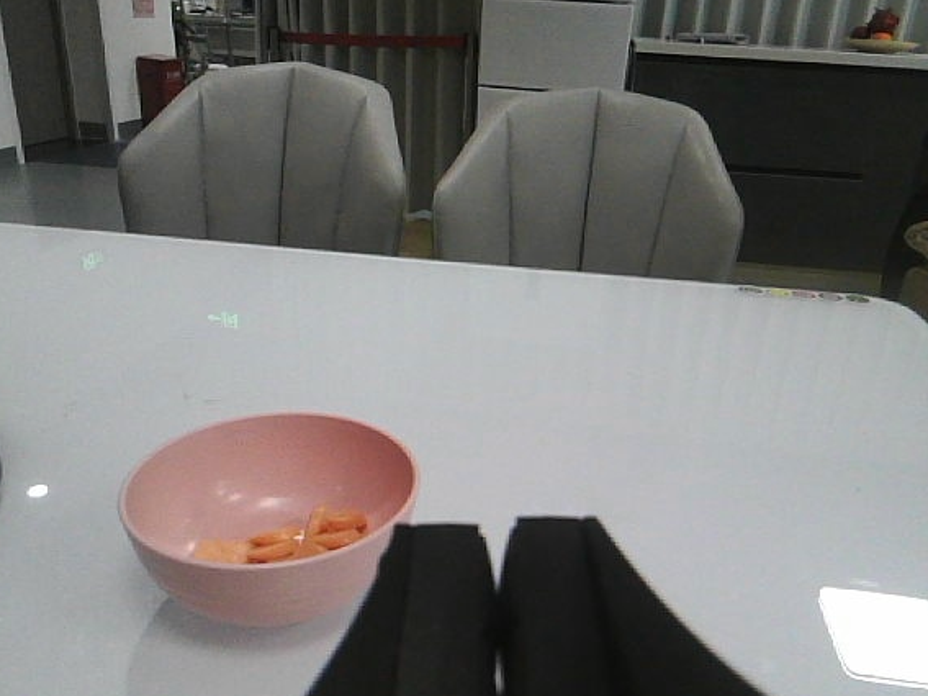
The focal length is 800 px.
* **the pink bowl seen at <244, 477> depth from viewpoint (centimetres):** 43
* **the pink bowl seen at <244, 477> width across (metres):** 0.12
